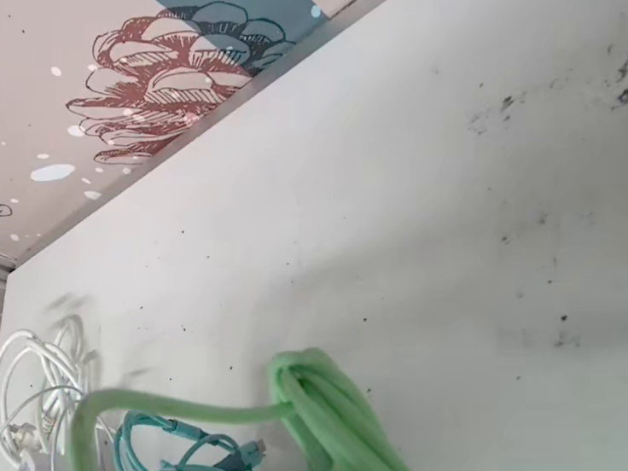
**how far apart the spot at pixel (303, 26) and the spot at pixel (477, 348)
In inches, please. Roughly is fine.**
12

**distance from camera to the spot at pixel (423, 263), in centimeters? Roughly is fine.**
35

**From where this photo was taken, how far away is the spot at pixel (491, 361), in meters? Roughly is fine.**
0.31

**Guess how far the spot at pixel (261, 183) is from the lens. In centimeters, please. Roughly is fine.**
47

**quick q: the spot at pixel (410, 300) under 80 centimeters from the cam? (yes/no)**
yes

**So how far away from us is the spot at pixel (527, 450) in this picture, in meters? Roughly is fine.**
0.29

